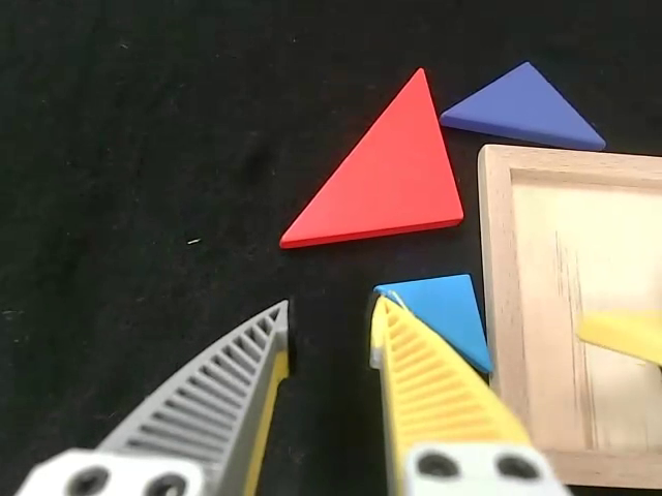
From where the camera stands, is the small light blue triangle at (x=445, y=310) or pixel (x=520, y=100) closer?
small light blue triangle at (x=445, y=310)

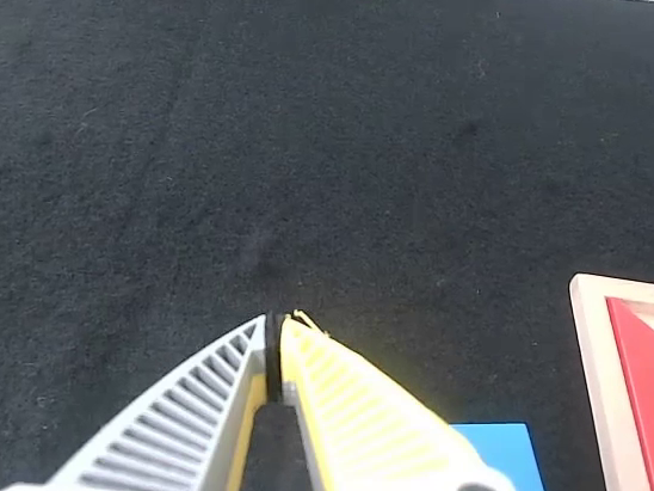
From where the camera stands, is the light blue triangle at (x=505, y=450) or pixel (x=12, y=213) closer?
light blue triangle at (x=505, y=450)

